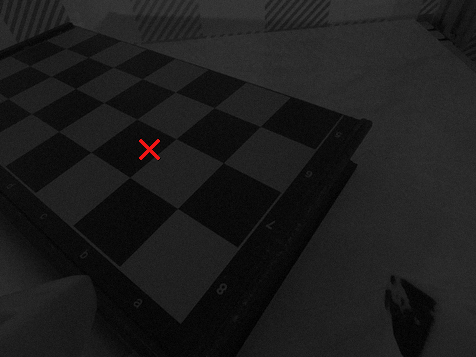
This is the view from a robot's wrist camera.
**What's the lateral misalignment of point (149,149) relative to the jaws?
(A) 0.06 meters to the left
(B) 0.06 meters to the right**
(A) 0.06 meters to the left

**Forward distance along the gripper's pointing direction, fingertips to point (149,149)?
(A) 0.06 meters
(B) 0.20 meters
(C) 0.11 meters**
(C) 0.11 meters

